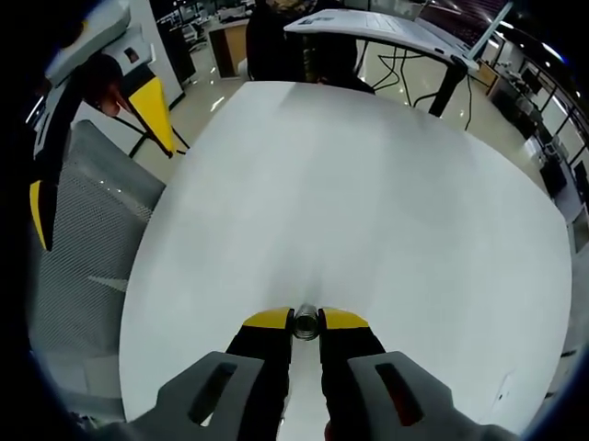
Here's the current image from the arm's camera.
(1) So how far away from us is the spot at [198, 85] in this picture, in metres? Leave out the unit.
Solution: 1.710
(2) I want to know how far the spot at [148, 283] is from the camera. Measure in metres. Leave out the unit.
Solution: 0.167
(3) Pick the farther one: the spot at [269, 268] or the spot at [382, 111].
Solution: spot at [382, 111]
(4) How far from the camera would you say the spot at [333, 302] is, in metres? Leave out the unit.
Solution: 0.161
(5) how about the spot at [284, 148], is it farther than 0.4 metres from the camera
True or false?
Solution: False.
